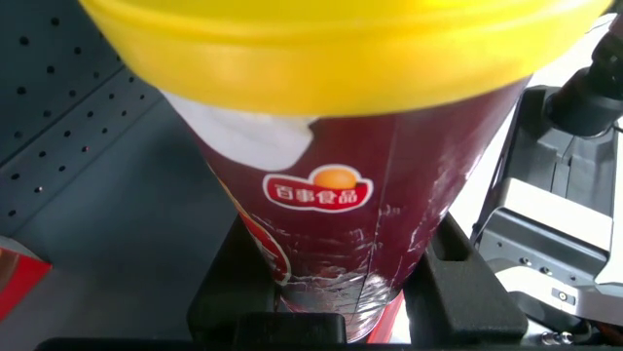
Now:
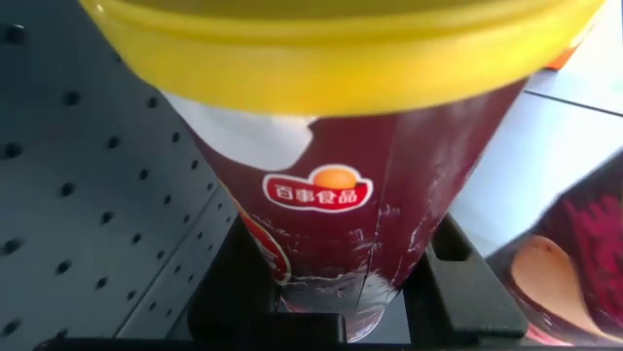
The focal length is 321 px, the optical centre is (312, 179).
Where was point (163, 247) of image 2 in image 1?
[99, 71]
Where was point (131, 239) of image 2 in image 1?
[75, 51]
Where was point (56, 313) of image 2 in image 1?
[20, 75]
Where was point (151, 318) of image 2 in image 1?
[89, 125]
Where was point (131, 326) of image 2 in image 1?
[73, 120]
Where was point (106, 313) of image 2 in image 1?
[55, 97]
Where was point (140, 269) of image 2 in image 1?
[81, 78]
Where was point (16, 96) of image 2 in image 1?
out of view
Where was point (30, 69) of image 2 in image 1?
out of view
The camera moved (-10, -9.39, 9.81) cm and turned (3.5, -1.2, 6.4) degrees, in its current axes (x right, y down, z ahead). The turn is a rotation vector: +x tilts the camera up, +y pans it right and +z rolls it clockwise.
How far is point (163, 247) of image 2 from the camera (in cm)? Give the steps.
Match in image 1: (99, 71)
Lens distortion: small
Corrected for the turn = (99, 71) rotated by (-3.5, 1.2, -6.4) degrees = (103, 117)
Disparity in y = 117 - 247 = -130 px
Pixels from centre = 117 - 179 = -62 px
Depth = (focal length * move down - pixels from centre * move ahead) / disparity = (321 * (-9.39) - (-62) * 9.81) / (-130) = (-3014.19 - (-608.22)) / (-130) = -2405.97 / (-130) = 18.5 cm
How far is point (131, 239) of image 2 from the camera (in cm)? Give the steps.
Match in image 1: (75, 51)
Lens distortion: small
Corrected for the turn = (75, 51) rotated by (-3.5, 1.2, -6.4) degrees = (78, 101)
Disparity in y = 101 - 239 = -138 px
Pixels from centre = 101 - 179 = -78 px
Depth = (focal length * move down - pixels from centre * move ahead) / disparity = (321 * (-9.39) - (-78) * 9.81) / (-138) = (-3014.19 - (-765.18)) / (-138) = -2249.01 / (-138) = 16.3 cm
